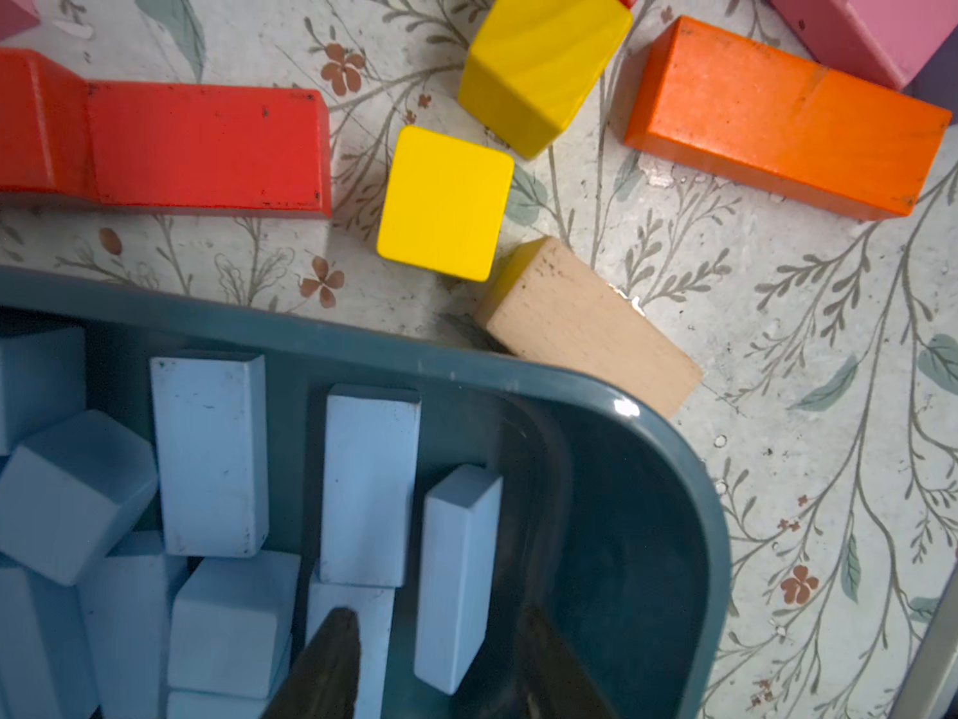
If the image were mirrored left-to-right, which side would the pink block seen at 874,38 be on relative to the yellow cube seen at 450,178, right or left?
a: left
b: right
a: left
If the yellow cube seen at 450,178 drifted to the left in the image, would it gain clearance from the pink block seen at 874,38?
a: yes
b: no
a: yes
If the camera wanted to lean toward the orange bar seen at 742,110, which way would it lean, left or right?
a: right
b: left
a: right
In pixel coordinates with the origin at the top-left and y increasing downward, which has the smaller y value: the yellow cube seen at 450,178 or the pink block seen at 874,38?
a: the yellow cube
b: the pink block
b: the pink block
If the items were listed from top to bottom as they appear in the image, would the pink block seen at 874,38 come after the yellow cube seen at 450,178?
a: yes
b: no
b: no
